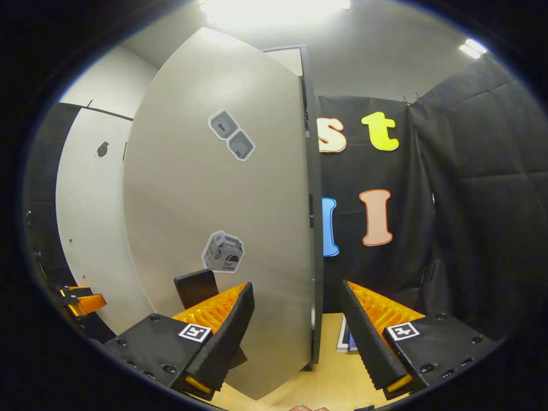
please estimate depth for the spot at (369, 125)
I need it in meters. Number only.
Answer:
0.758
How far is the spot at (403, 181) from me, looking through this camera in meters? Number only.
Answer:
0.701
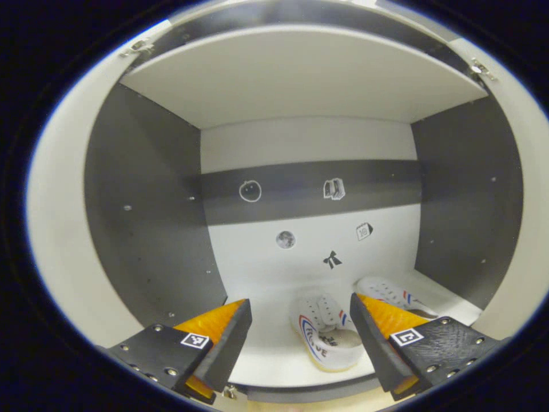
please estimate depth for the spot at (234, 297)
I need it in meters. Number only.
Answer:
0.406
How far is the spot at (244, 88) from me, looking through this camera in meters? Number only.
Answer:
0.230
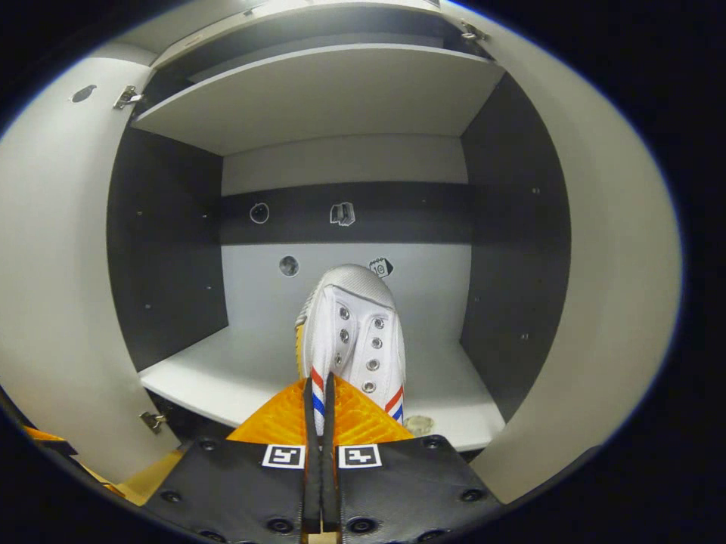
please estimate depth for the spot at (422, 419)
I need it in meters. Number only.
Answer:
0.212
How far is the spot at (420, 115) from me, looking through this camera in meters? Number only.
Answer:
0.297
